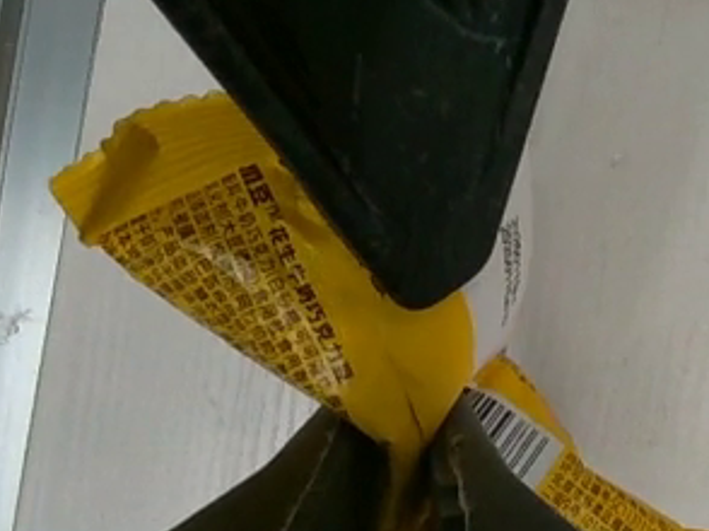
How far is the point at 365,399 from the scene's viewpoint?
119 millimetres

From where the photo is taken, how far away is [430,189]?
4.12 inches

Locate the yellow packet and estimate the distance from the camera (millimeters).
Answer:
[247,264], 118 millimeters

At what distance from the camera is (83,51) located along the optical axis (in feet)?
0.822

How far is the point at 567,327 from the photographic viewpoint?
0.720 feet

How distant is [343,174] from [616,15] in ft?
0.474

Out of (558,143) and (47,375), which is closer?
(558,143)

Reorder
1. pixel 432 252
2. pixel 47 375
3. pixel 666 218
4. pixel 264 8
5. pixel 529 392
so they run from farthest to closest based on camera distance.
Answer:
pixel 47 375 → pixel 666 218 → pixel 529 392 → pixel 432 252 → pixel 264 8

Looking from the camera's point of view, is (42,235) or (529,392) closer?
(529,392)

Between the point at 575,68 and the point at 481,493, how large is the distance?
0.147 m

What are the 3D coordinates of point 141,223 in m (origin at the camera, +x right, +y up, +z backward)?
(-0.026, 0.005, -0.119)

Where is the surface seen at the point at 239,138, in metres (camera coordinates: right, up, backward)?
(-0.014, 0.015, -0.116)

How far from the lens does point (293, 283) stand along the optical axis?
117mm

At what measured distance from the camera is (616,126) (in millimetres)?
218

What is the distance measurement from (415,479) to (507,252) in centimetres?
3.4

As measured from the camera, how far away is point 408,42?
95mm

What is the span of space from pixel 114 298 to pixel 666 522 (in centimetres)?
14.9

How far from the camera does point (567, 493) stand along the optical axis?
14.8cm
